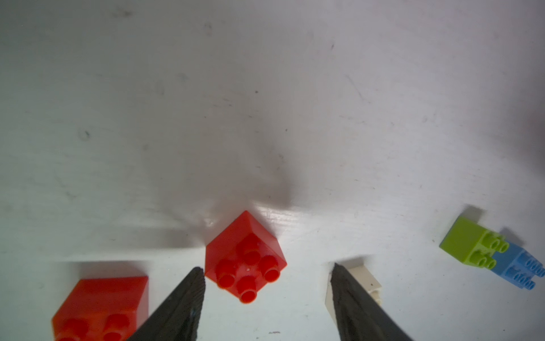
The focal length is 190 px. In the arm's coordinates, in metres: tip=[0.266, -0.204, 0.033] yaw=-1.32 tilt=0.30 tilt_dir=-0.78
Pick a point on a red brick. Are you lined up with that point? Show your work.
Red brick: at (244, 260)
Going straight down, the gripper lands at: (267, 269)
Offset right in the picture ~ -0.012 m
Offset up in the picture ~ 0.007 m
Picture right, in the arm's axes = (cos(yaw), sin(yaw)) = (cos(-1.32), sin(-1.32)) = (0.248, -0.969)
Picture up, in the arm's axes = (-sin(yaw), cos(yaw)) = (0.969, 0.248)
Move = offset right * picture right + offset up * picture up = -0.012 * (0.248, -0.969) + 0.007 * (0.969, 0.248) = (0.004, 0.013) m
New position = tip + move = (0.266, -0.204) + (0.004, 0.013) = (0.270, -0.191) m
Length of the move = sqrt(0.004**2 + 0.013**2) = 0.014 m
Lined up (within 0.02 m)? 0.014 < 0.02, so yes
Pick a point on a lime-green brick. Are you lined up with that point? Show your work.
Lime-green brick: at (469, 242)
Going straight down, the gripper lands at: (267, 269)
Offset right in the picture ~ 0.168 m
Offset up in the picture ~ -0.024 m, ignoring height (the point only appears above the landing spot because of the viewpoint)
Picture right, in the arm's axes = (cos(yaw), sin(yaw)) = (cos(-1.32), sin(-1.32)) = (0.248, -0.969)
Picture up, in the arm's axes = (-sin(yaw), cos(yaw)) = (0.969, 0.248)
Move = offset right * picture right + offset up * picture up = 0.168 * (0.248, -0.969) + (-0.024) * (0.969, 0.248) = (0.018, -0.169) m
New position = tip + move = (0.266, -0.204) + (0.018, -0.169) = (0.284, -0.373) m
Length of the move = sqrt(0.018**2 + (-0.169)**2) = 0.170 m
Lined up (within 0.02 m)? 0.170 >= 0.02, so no
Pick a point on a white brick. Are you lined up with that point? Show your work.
White brick: at (368, 280)
Going straight down, the gripper lands at: (267, 269)
Offset right in the picture ~ 0.080 m
Offset up in the picture ~ -0.041 m
Picture right, in the arm's axes = (cos(yaw), sin(yaw)) = (cos(-1.32), sin(-1.32)) = (0.248, -0.969)
Picture up, in the arm's axes = (-sin(yaw), cos(yaw)) = (0.969, 0.248)
Move = offset right * picture right + offset up * picture up = 0.080 * (0.248, -0.969) + (-0.041) * (0.969, 0.248) = (-0.020, -0.088) m
New position = tip + move = (0.266, -0.204) + (-0.020, -0.088) = (0.246, -0.292) m
Length of the move = sqrt((-0.020)**2 + (-0.088)**2) = 0.090 m
Lined up (within 0.02 m)? 0.090 >= 0.02, so no
